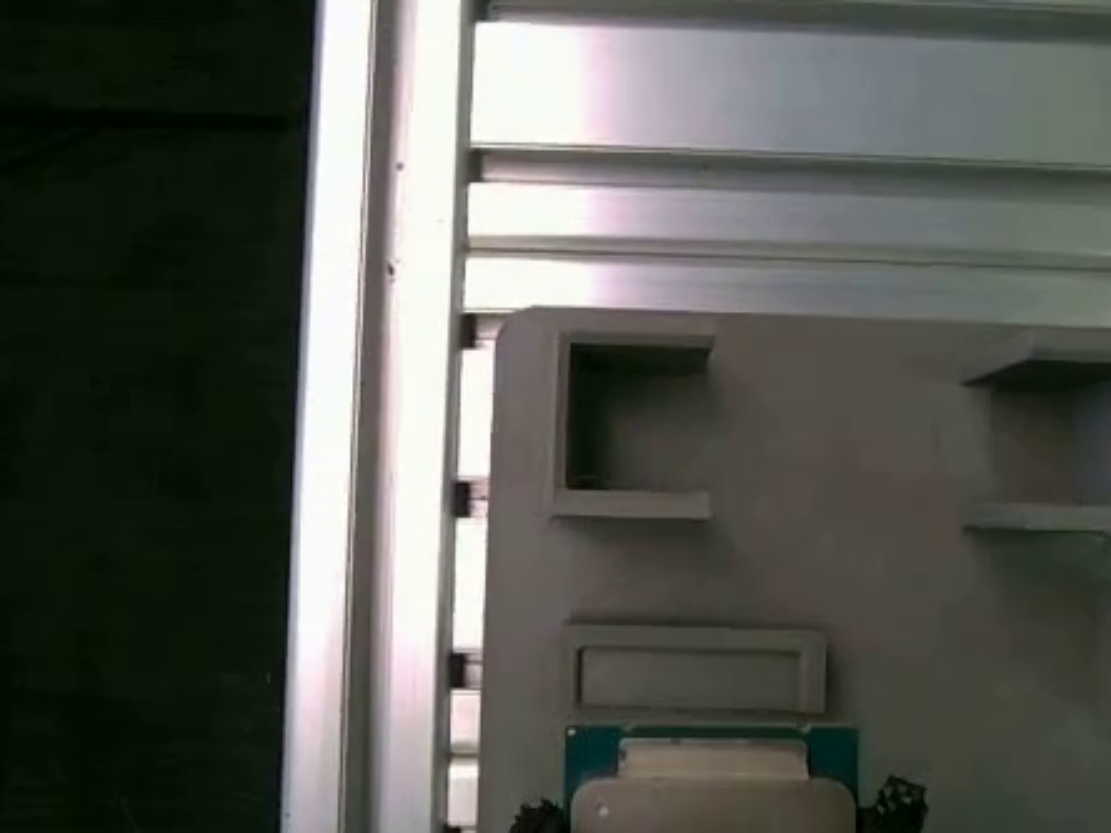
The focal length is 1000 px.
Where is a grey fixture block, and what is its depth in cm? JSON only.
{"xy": [1087, 406], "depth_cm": 22.2}
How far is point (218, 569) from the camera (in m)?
1.06
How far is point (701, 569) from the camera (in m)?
0.23
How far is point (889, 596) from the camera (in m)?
0.23
